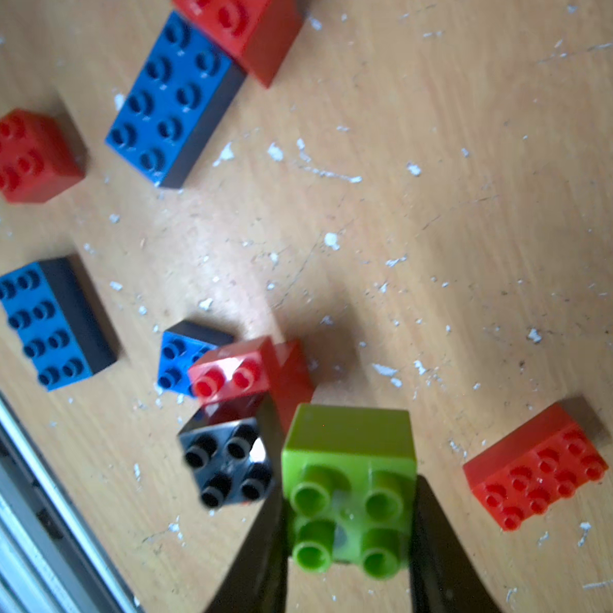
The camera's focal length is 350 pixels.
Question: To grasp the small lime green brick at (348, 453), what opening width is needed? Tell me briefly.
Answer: The estimated width of the small lime green brick at (348, 453) is 3.1 cm.

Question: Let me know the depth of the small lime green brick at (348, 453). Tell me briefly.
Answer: The small lime green brick at (348, 453) is at a depth of 8.1 cm.

